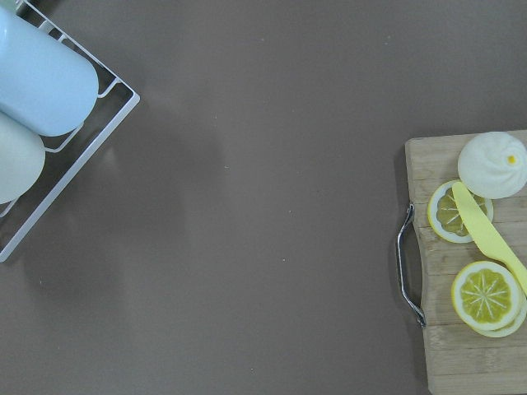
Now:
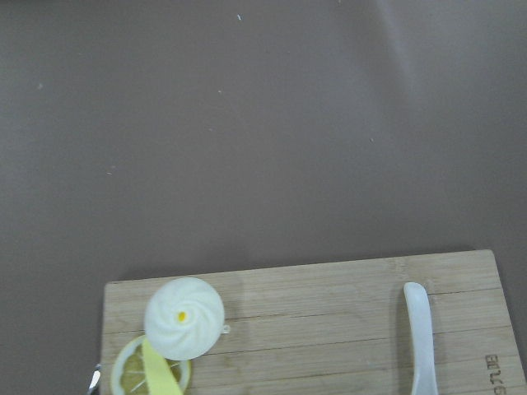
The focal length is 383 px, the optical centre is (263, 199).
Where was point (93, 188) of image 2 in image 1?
[374, 58]
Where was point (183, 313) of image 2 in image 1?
[512, 157]
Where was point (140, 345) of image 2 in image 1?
[450, 188]
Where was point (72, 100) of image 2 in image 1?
out of view
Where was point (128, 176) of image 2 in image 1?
[405, 46]
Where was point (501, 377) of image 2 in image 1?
out of view
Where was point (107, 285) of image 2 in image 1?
[411, 141]
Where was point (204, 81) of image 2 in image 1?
out of view
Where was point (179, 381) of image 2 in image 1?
[487, 216]
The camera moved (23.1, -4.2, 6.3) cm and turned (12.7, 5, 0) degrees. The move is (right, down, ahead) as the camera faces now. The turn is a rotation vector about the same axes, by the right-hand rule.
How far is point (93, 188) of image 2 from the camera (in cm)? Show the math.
Same point in image 1: (374, 58)
Lens distortion: small
Without the rotation = (374, 58) rotated by (-12.7, -5, 0) degrees = (334, 150)
Disparity in x = 334 - 93 = 241 px
Pixels from centre = 334 - 263 = 71 px
Depth = (focal length · move right - pixels from centre · move ahead) / disparity = (383 · 23.1 - 71 · 6.3) / 241 = (8847.3 - 447.3) / 241 = 8400 / 241 = 34.9 cm
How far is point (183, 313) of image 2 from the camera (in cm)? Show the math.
Same point in image 1: (512, 157)
Lens distortion: small
Without the rotation = (512, 157) rotated by (-12.7, -5, 0) degrees = (467, 242)
Disparity in x = 467 - 183 = 284 px
Pixels from centre = 467 - 263 = 204 px
Depth = (focal length · move right - pixels from centre · move ahead) / disparity = (383 · 23.1 - 204 · 6.3) / 284 = (8847.3 - 1285.2) / 284 = 7562.1 / 284 = 26.6 cm
